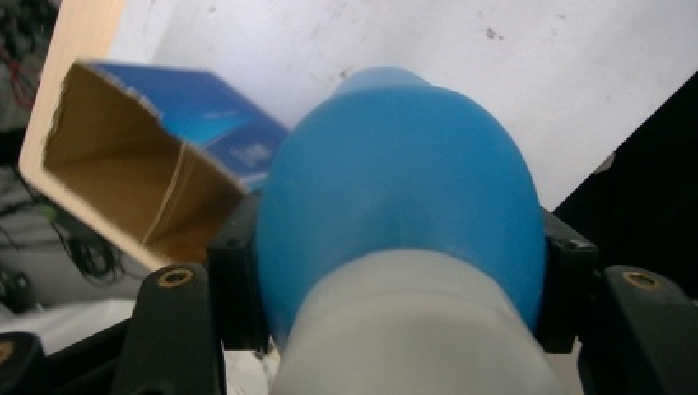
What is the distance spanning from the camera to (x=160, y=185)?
0.340 meters

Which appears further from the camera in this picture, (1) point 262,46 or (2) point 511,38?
(1) point 262,46

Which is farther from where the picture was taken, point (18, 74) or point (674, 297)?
point (18, 74)

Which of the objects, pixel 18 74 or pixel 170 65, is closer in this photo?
pixel 170 65

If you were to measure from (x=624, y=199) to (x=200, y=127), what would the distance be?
497mm

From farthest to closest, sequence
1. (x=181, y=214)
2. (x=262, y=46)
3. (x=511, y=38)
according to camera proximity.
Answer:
1. (x=262, y=46)
2. (x=511, y=38)
3. (x=181, y=214)

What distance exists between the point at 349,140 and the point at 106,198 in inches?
11.38

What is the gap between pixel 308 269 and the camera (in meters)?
0.069

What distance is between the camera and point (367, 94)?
0.078m

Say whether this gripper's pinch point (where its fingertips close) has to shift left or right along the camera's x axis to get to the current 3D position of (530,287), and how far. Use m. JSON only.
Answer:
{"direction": "right", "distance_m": 0.027}

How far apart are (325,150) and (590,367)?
0.070m

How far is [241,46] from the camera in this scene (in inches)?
14.74

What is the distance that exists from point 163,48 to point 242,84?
0.324ft

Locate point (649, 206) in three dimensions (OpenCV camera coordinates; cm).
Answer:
(35.8, 1.1, 41.9)

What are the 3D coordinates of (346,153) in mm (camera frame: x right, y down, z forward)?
(0, -9, 72)

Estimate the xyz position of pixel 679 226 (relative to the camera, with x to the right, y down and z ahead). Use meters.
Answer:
(0.368, 0.032, 0.392)

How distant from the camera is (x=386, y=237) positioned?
0.066 m

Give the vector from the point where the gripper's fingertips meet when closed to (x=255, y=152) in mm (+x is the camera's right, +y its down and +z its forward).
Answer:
(-86, -44, 182)

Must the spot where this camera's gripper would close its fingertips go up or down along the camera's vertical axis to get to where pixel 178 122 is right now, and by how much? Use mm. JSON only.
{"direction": "up", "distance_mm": 60}

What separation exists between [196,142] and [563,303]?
0.235 meters

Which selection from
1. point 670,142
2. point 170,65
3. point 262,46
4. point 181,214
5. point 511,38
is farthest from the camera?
point 670,142

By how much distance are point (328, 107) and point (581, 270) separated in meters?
0.065

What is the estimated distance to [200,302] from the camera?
64mm

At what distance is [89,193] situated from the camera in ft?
0.918

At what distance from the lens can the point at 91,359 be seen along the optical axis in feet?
0.213

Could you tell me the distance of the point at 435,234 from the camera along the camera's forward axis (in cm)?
6.6

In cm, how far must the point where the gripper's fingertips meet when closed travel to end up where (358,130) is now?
4.5
